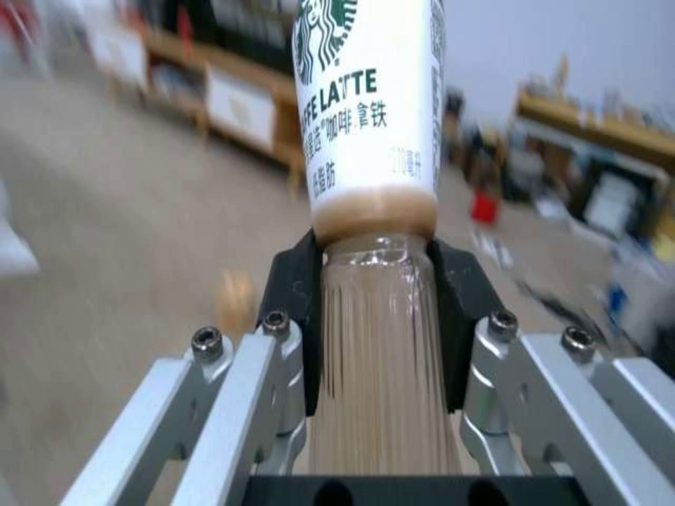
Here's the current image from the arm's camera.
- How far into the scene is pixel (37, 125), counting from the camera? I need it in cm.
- About 174.6 cm
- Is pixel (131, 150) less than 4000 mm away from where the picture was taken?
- Yes
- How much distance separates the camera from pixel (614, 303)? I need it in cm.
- About 154.5 cm
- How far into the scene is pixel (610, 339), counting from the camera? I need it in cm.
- About 150.5 cm
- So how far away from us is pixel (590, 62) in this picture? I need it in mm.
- About 3563 mm
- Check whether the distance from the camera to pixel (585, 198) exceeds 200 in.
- No
